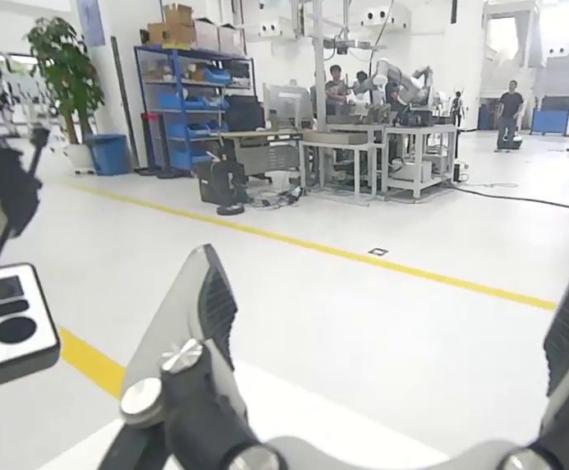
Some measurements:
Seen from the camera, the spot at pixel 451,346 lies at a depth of 1.55 meters.
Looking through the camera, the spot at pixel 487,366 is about 1.39 meters away.
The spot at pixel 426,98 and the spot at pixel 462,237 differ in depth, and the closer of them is the spot at pixel 462,237.
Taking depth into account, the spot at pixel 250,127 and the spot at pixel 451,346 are 3.89 meters apart.
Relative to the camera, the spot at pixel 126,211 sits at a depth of 4.10 meters.
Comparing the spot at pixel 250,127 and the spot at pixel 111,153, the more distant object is the spot at pixel 111,153.
